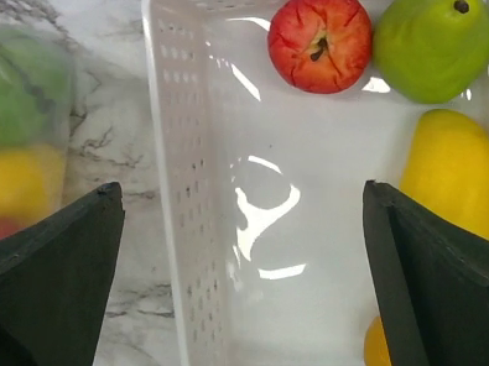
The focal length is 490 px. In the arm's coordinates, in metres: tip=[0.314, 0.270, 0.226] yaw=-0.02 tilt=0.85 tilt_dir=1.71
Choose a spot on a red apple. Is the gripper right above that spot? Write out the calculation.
Red apple: pixel (318, 35)
Where the gripper would land: (308, 150)
Error right in the picture ≈ 0.013 m
Error up in the picture ≈ 0.072 m
Picture right, in the arm's axes = (cos(yaw), sin(yaw)) = (cos(-0.02), sin(-0.02)) = (1.000, -0.020)
Picture up, in the arm's axes = (-sin(yaw), cos(yaw)) = (0.020, 1.000)
Move = error right × picture right + error up × picture up = 0.013 × (1.000, -0.020) + 0.072 × (0.020, 1.000) = (0.014, 0.072) m
Goal = tip + move = (0.314, 0.270) + (0.014, 0.072) = (0.328, 0.342) m
Length of the move = √(0.014² + 0.072²) = 0.073 m
Lined up (within 0.02 m)? 0.073 ≥ 0.02, so no
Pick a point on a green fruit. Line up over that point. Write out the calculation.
Green fruit: pixel (435, 35)
Where the gripper would land: (308, 150)
Error right in the picture ≈ 0.075 m
Error up in the picture ≈ 0.066 m
Picture right, in the arm's axes = (cos(yaw), sin(yaw)) = (cos(-0.02), sin(-0.02)) = (1.000, -0.020)
Picture up, in the arm's axes = (-sin(yaw), cos(yaw)) = (0.020, 1.000)
Move = error right × picture right + error up × picture up = 0.075 × (1.000, -0.020) + 0.066 × (0.020, 1.000) = (0.076, 0.065) m
Goal = tip + move = (0.314, 0.270) + (0.076, 0.065) = (0.390, 0.335) m
Length of the move = √(0.076² + 0.065²) = 0.100 m
Already lined up (within 0.02 m)? 0.100 ≥ 0.02, so no
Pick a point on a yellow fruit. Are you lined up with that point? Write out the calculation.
Yellow fruit: pixel (451, 174)
Where the gripper would land: (308, 150)
Error right in the picture ≈ 0.088 m
Error up in the picture ≈ -0.011 m
Picture right, in the arm's axes = (cos(yaw), sin(yaw)) = (cos(-0.02), sin(-0.02)) = (1.000, -0.020)
Picture up, in the arm's axes = (-sin(yaw), cos(yaw)) = (0.020, 1.000)
Move = error right × picture right + error up × picture up = 0.088 × (1.000, -0.020) + (-0.011) × (0.020, 1.000) = (0.088, -0.013) m
Goal = tip + move = (0.314, 0.270) + (0.088, -0.013) = (0.402, 0.257) m
Length of the move = √(0.088² + (-0.013)²) = 0.089 m
Lined up (within 0.02 m)? 0.089 ≥ 0.02, so no
